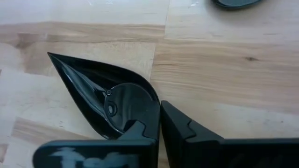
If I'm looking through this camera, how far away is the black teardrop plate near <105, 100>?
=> roughly 0.116 meters
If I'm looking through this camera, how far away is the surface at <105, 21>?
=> roughly 0.139 meters
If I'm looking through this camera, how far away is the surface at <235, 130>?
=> roughly 0.095 meters
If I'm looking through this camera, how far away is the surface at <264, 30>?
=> roughly 0.101 meters
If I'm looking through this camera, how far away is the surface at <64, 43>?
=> roughly 0.148 meters
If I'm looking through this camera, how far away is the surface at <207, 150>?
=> roughly 0.042 meters
